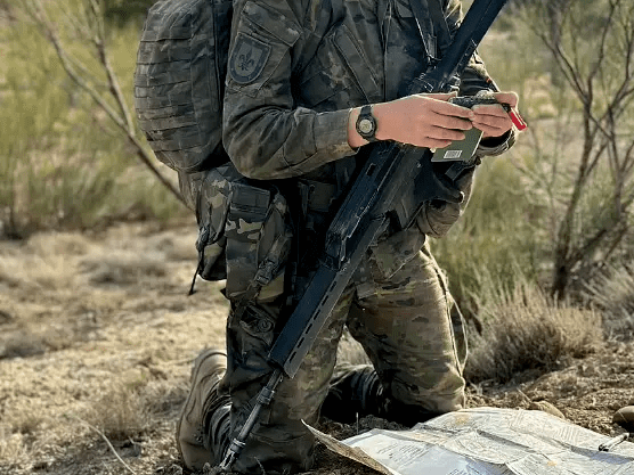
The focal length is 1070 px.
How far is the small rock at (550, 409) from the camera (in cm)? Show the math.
Edge pixels: (530, 405), (565, 416)
Actual span ≈ 12.9 cm
Span in pixels = √((565 − 530)² + (416 − 405)²) = 37 px
Distance from the camera = focal length × actual span / span in pixels = 1070 × 12.9 / 37 = 373.1 cm
